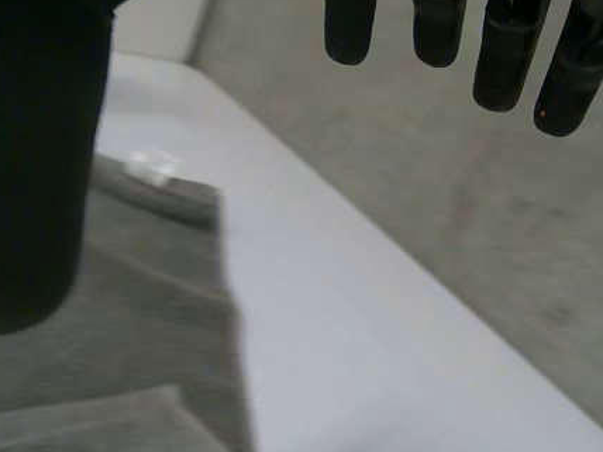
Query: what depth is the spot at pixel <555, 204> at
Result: Approx. 63.4 cm.
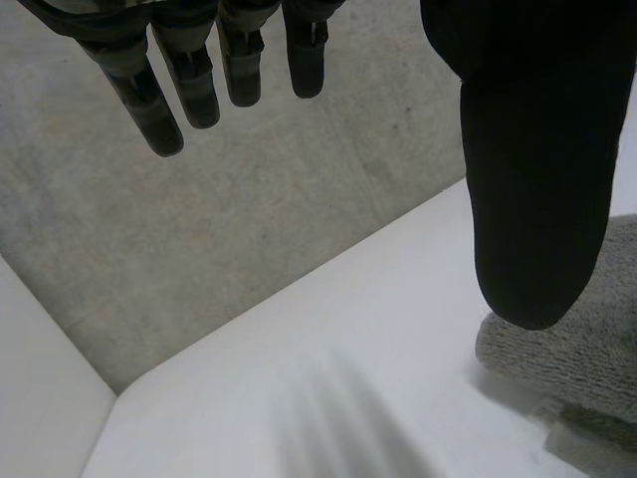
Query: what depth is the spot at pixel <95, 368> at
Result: Approx. 66.0 cm.
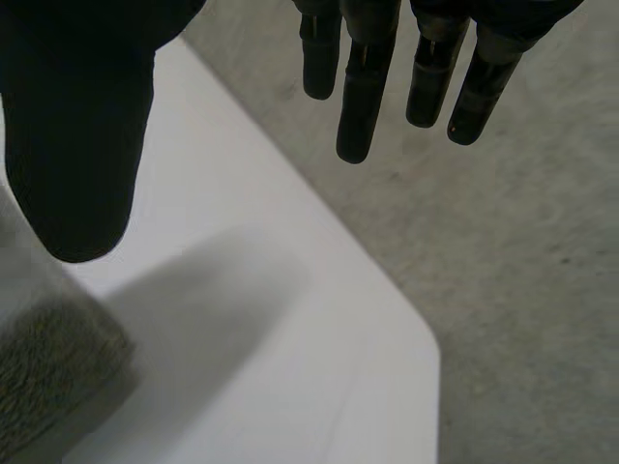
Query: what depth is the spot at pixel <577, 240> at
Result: Approx. 48.6 cm.
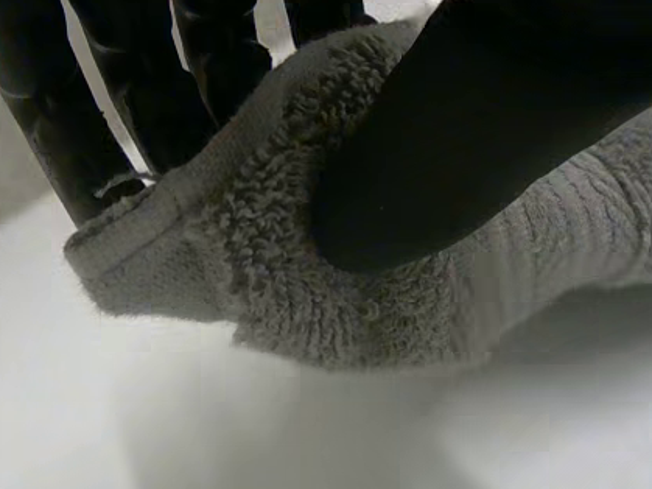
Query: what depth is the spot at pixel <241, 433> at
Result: Approx. 23.0 cm.
